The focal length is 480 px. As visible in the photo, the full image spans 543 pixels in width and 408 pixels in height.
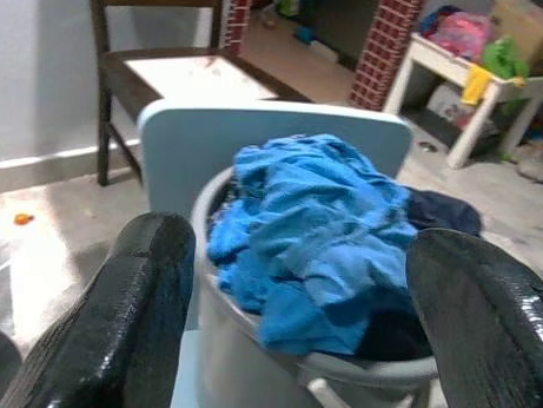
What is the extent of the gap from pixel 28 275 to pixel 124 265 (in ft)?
3.890

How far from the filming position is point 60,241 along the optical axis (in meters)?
1.217

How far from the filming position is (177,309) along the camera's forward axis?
0.282ft

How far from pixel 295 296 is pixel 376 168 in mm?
382

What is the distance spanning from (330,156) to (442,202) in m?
0.161

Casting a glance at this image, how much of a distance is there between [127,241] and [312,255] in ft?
0.929

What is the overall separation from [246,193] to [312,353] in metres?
0.179

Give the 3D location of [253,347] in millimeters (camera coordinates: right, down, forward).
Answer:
(-17, 133, 437)

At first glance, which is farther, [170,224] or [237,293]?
[237,293]

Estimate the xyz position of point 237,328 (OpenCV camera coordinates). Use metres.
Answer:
(-0.032, 0.113, 0.430)

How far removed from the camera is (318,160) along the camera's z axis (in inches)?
17.95

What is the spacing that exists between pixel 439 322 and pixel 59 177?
57.38 inches

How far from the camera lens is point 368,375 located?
37.5cm

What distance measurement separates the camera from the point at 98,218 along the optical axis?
131.4 cm

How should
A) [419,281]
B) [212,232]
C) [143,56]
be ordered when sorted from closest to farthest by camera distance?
[419,281]
[212,232]
[143,56]

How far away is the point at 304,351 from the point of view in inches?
14.86

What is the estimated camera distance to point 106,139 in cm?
131.6

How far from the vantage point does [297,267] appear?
14.32 inches

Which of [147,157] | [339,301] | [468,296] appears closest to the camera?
[468,296]

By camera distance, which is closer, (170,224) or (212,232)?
(170,224)

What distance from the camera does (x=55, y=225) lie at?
1.258 m

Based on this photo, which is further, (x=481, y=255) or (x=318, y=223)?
(x=318, y=223)

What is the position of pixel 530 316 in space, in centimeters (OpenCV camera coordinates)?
(3.6, 1.5, 6.4)
